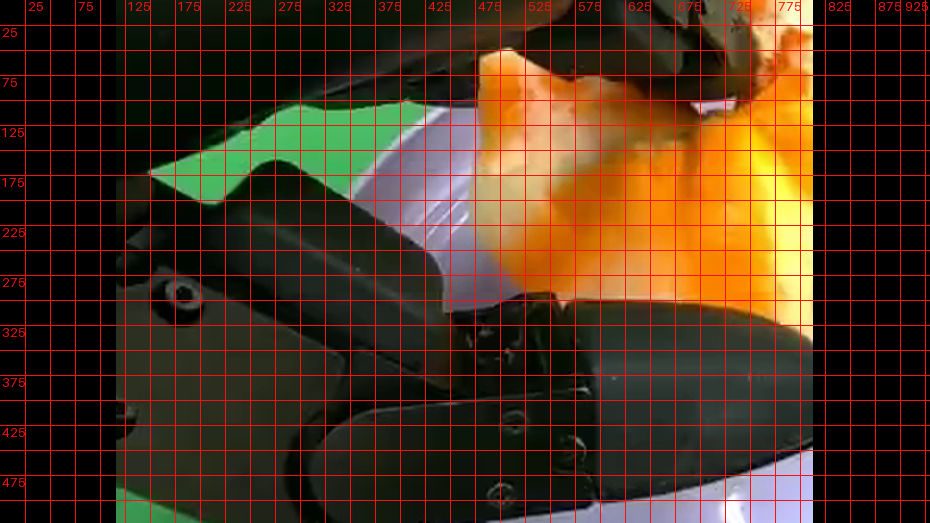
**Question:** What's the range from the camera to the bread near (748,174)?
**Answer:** Around 13.5 centimetres

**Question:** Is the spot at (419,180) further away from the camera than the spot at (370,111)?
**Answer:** No

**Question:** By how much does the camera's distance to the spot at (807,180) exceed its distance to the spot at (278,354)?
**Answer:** Around 5.1 centimetres

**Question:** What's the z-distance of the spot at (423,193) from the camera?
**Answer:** Around 22.9 centimetres

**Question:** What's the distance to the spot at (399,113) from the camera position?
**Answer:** Around 27.8 centimetres

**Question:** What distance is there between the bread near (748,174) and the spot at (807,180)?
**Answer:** Around 1.2 centimetres

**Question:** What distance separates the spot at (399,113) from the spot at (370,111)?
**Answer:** Around 1.0 centimetres

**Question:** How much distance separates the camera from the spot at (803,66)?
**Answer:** Around 14.2 centimetres

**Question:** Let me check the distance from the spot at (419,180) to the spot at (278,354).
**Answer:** Around 14.8 centimetres

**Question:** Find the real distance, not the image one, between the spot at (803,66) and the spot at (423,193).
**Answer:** Around 11.6 centimetres

